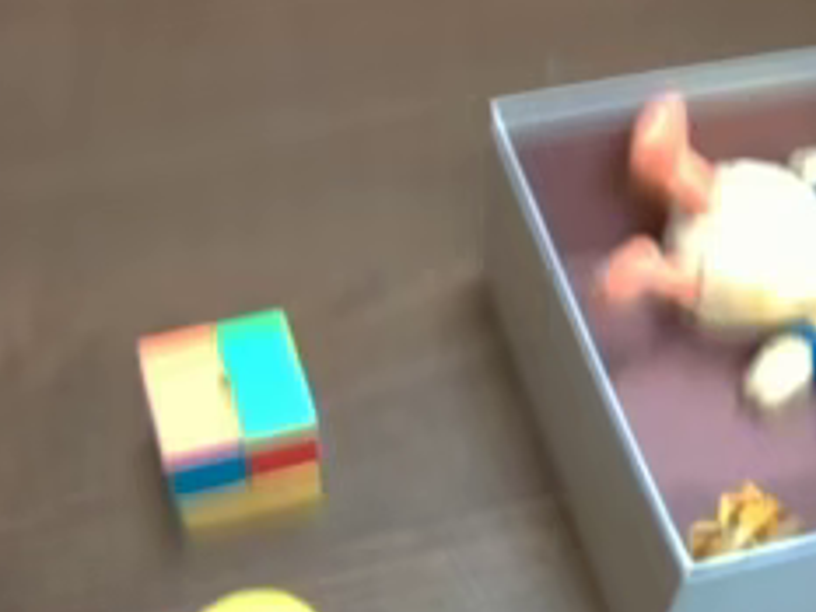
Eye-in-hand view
Locate the cube and estimate the distance from the camera (inches).
<229, 417>, 14 inches
